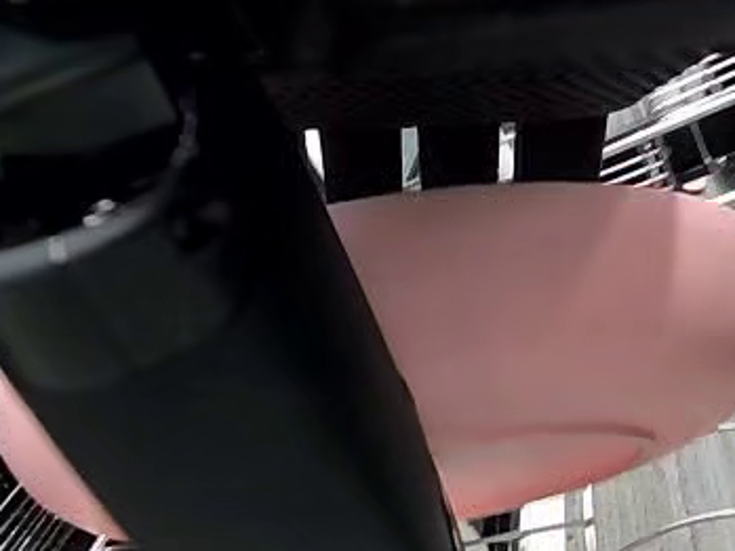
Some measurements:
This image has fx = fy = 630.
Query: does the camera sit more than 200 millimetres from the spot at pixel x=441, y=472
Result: no
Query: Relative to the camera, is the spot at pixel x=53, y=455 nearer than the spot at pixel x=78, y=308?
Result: no
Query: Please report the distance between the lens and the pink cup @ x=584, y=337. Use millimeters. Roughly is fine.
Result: approx. 96 millimetres
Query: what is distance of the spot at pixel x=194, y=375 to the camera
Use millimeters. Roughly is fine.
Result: approx. 54 millimetres
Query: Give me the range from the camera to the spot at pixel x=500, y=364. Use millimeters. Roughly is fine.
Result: approx. 97 millimetres
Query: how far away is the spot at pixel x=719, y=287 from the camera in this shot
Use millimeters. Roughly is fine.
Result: approx. 96 millimetres
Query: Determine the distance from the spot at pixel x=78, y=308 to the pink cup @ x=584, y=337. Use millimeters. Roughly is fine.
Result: approx. 73 millimetres
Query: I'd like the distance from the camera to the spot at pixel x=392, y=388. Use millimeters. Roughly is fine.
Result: approx. 67 millimetres
